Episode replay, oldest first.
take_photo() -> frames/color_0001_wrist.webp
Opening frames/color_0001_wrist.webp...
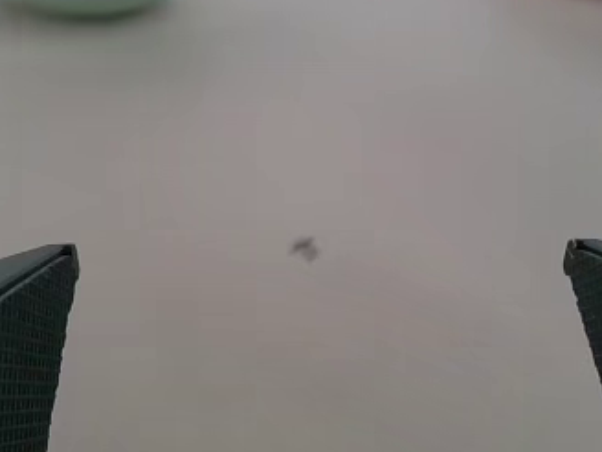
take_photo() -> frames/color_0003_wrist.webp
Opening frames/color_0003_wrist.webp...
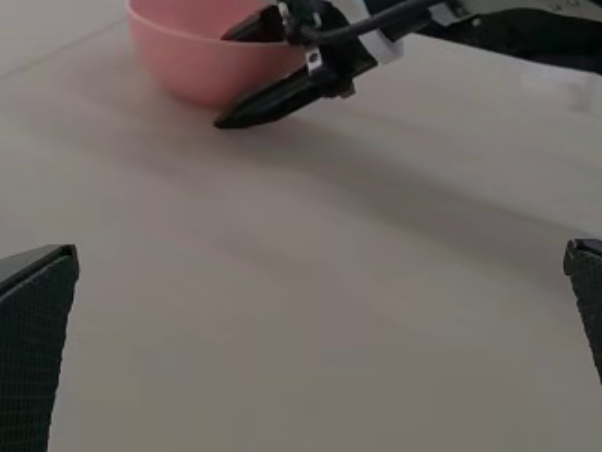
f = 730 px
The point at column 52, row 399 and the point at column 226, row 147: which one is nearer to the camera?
the point at column 52, row 399
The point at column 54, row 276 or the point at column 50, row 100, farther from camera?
the point at column 50, row 100
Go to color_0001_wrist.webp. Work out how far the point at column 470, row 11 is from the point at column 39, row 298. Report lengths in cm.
36.0 centimeters
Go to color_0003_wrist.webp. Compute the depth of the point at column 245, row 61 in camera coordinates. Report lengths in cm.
43.5 centimeters
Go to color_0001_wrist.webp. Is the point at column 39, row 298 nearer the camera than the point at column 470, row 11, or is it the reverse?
the point at column 39, row 298
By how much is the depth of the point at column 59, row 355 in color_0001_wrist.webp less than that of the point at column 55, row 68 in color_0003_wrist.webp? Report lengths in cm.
38.8 centimeters
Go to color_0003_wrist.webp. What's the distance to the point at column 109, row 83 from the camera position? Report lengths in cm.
47.3 centimeters
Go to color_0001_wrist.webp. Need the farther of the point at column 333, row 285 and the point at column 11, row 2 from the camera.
the point at column 11, row 2
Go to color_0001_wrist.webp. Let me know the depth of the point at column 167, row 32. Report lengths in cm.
32.2 centimeters
